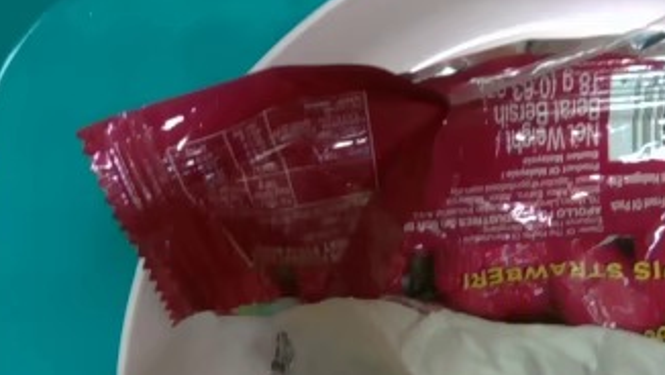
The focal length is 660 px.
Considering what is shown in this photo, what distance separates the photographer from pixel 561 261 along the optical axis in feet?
0.383

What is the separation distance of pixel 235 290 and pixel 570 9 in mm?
78

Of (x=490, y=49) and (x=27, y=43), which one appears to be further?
(x=27, y=43)

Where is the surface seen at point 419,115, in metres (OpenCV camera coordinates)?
(0.016, -0.013, 0.118)

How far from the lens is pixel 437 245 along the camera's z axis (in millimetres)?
121

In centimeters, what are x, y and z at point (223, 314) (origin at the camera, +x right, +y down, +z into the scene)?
(-2.0, 2.4, 12.7)

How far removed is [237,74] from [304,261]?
0.049 metres

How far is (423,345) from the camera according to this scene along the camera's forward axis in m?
0.105

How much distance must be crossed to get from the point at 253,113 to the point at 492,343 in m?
0.055

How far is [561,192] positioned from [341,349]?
4.8 centimetres

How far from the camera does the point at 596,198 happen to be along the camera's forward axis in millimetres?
116

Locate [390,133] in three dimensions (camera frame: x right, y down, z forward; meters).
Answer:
(0.011, -0.009, 0.118)

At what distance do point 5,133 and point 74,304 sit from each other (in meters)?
0.039

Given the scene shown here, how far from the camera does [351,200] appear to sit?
119 mm

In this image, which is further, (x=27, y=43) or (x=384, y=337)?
(x=27, y=43)

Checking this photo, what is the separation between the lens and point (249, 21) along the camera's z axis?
145 millimetres

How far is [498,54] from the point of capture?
117mm

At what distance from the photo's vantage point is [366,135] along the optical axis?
0.387 feet

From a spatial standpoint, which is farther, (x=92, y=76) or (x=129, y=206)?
(x=92, y=76)

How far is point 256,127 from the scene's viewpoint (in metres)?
0.116

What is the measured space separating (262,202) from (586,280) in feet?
0.195
